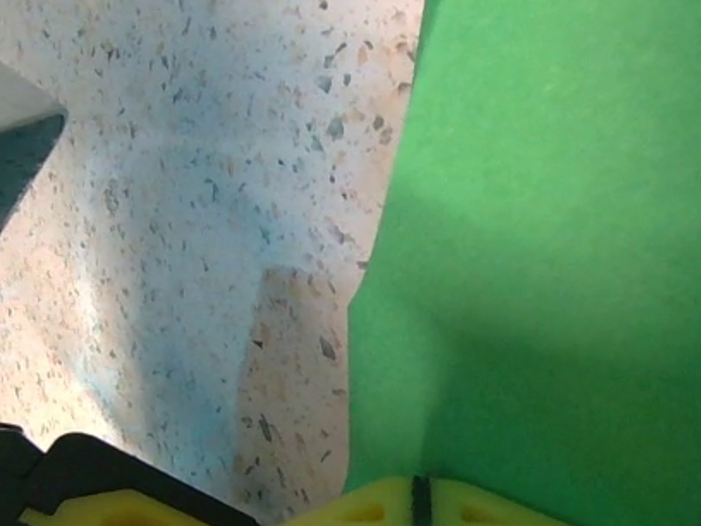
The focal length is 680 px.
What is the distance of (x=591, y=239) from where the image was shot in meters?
0.069

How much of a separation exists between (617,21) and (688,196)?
0.019m

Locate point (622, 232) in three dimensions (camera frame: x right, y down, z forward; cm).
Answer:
(2.8, -0.3, 6.6)

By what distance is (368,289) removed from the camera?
98 millimetres

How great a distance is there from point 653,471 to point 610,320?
0.054ft

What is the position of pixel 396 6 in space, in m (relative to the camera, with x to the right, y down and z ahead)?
(0.006, -0.034, 0.090)

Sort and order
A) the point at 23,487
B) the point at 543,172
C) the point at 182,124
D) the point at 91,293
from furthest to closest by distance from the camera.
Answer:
1. the point at 91,293
2. the point at 182,124
3. the point at 23,487
4. the point at 543,172

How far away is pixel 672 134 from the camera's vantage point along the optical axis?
6.1 cm

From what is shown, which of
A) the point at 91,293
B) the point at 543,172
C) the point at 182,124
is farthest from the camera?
the point at 91,293

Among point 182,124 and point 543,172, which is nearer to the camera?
point 543,172

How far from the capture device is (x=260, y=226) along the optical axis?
12.0 cm

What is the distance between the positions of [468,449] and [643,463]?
0.077 feet

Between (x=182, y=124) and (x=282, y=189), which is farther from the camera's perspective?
(x=182, y=124)

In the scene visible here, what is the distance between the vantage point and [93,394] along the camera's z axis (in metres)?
0.191

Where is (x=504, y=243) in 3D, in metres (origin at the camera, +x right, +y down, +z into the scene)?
(0.018, -0.002, 0.077)

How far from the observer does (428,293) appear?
0.287 ft

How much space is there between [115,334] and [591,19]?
0.142 m

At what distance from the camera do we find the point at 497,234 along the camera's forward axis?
0.255ft

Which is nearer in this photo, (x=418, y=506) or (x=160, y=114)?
(x=418, y=506)

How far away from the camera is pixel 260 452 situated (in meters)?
0.130

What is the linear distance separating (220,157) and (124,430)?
8.7cm

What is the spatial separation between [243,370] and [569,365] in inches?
2.92

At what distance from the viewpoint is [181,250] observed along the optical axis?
0.470 feet
